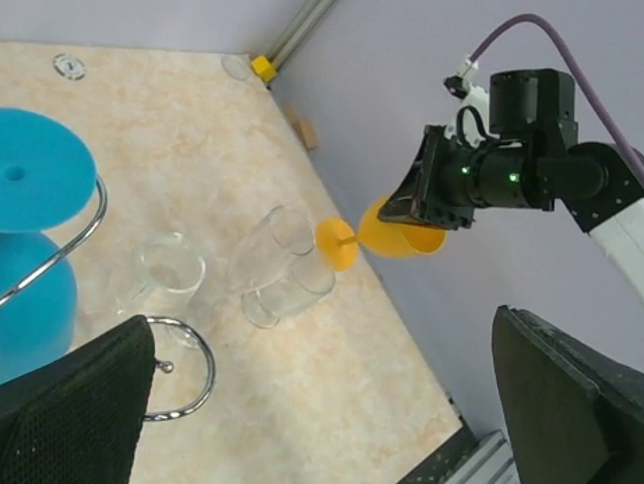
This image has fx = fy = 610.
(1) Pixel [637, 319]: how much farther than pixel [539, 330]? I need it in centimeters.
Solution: 64.9 cm
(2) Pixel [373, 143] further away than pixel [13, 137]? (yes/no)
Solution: Yes
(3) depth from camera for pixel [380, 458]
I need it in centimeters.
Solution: 77.0 cm
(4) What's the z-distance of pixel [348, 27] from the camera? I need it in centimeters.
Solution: 98.5 cm
